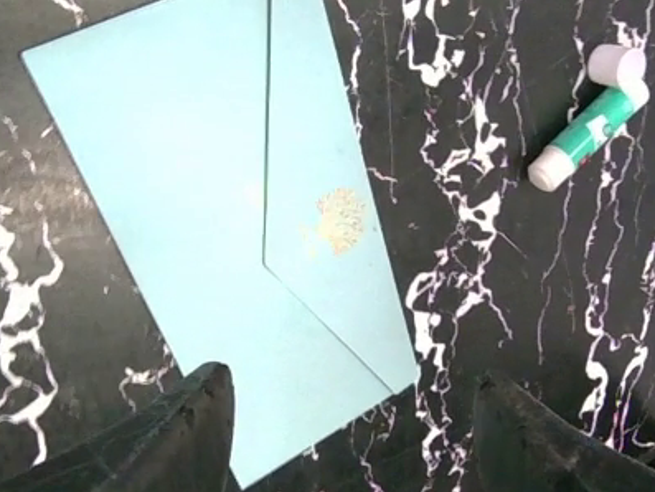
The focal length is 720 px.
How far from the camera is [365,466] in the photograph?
38.8 centimetres

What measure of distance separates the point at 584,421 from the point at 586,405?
14 mm

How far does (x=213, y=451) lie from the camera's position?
0.132 m

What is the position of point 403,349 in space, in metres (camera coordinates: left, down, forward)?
(-0.040, 0.054, 0.368)

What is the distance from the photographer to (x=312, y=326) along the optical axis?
333mm

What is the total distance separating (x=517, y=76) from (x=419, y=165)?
0.218 feet

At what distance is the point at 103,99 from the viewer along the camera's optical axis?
0.833 ft

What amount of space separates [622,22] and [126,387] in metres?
0.303

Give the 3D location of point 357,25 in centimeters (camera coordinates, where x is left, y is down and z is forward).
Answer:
(-1.3, -8.9, 29.5)

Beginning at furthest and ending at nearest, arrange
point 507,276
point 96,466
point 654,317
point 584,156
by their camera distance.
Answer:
point 654,317, point 507,276, point 584,156, point 96,466

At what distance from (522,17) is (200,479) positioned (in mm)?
283

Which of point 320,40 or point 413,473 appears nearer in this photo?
point 320,40

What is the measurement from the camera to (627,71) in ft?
1.168

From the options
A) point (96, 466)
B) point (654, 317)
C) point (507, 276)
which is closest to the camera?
point (96, 466)

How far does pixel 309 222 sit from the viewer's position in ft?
1.024

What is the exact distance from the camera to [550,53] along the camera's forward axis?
0.352 m

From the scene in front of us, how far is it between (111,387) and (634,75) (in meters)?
0.291

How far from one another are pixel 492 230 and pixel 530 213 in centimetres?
2.7

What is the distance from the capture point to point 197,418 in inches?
4.69

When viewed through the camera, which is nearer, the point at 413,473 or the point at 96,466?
the point at 96,466

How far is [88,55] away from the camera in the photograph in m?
0.247

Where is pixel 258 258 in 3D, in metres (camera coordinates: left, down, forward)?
(0.029, 0.006, 0.306)

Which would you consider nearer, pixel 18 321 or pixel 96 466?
pixel 96 466
